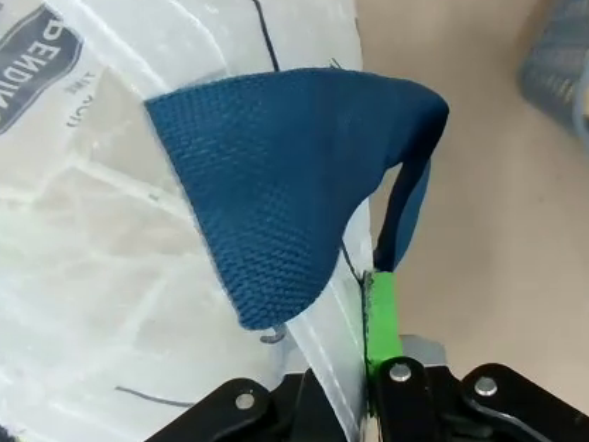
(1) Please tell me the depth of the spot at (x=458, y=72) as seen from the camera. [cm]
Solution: 37.8 cm
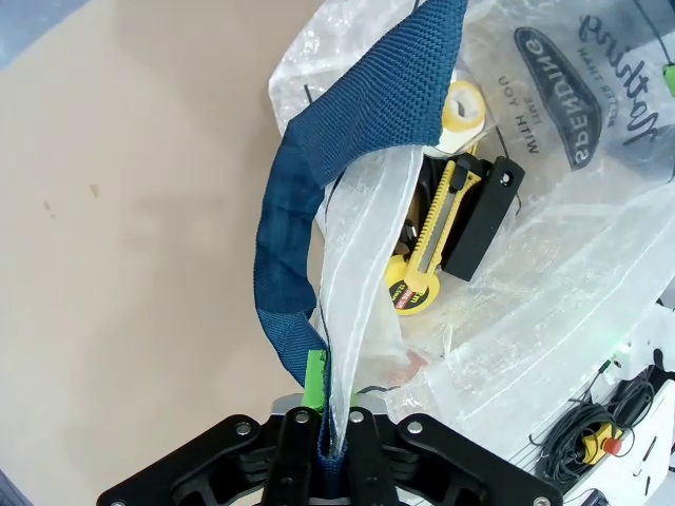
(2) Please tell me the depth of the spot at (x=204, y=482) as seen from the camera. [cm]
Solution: 7.9 cm
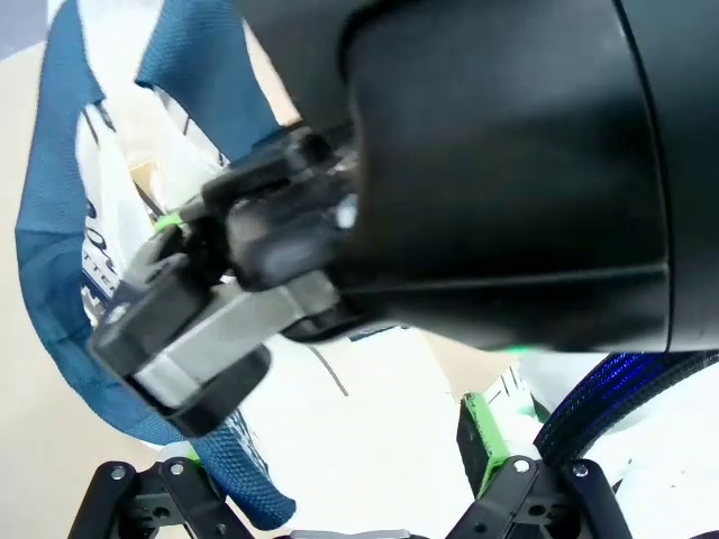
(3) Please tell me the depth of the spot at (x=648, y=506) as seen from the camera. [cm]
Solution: 40.1 cm
